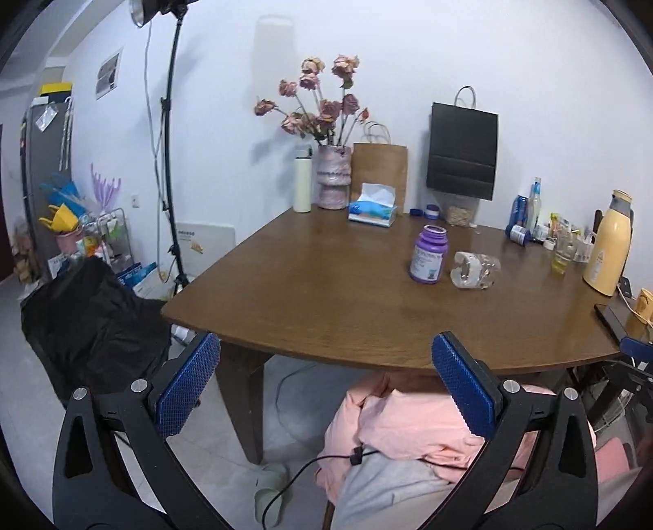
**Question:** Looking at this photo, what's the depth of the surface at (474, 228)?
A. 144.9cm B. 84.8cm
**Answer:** B

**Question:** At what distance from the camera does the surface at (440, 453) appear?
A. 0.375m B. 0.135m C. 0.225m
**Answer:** C

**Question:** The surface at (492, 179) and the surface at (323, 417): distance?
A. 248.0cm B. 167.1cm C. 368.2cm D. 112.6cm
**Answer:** D

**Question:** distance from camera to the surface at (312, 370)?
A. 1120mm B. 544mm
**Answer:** A

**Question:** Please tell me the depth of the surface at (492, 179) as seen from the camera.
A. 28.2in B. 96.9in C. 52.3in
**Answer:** A

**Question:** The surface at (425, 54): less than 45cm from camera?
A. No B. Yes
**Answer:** A

